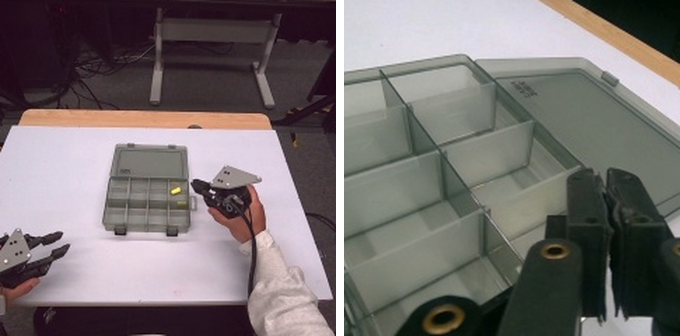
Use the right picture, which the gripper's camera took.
Input: Depth reading at the spot at x=508, y=185?
Output: approximately 23.6 centimetres
Input: Give an estimate of the distance between the spot at x=493, y=229 and the spot at x=508, y=185.
Output: approximately 7.5 centimetres
Input: I'm trying to figure out if the spot at x=467, y=118 or the spot at x=549, y=106 is closer to the camera. Which?
Output: the spot at x=467, y=118
Input: I need to know if the spot at x=643, y=243 is closer than 3 centimetres to the camera.
Output: no
Input: Estimate depth: the spot at x=485, y=175.
Output: approximately 23.1 centimetres
Input: Is the camera closer to the spot at x=493, y=229 than to the spot at x=476, y=183?
Output: yes
Input: how far apart the spot at x=467, y=118 and the spot at x=549, y=106
Output: approximately 8.1 centimetres
